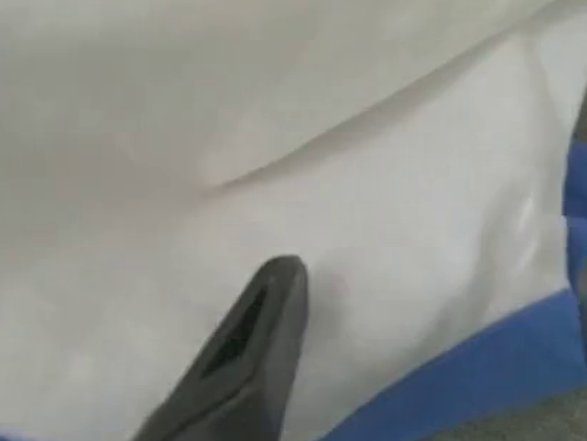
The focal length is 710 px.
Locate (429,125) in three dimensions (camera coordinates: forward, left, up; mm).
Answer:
(133, -26, 18)

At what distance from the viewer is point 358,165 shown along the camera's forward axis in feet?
0.443

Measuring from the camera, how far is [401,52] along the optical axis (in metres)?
0.132

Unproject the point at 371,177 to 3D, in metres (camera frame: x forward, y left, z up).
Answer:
(0.133, -0.014, 0.008)

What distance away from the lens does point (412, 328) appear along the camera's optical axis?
11.8 cm

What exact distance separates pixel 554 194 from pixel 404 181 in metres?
0.028

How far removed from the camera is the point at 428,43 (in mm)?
132

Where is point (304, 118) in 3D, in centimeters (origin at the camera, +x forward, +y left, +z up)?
(13.5, -0.2, 1.9)

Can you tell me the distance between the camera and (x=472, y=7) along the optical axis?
0.129 m

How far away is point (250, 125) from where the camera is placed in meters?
0.133

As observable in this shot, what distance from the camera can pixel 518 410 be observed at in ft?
0.416

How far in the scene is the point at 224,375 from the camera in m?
0.086

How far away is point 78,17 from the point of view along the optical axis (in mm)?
117
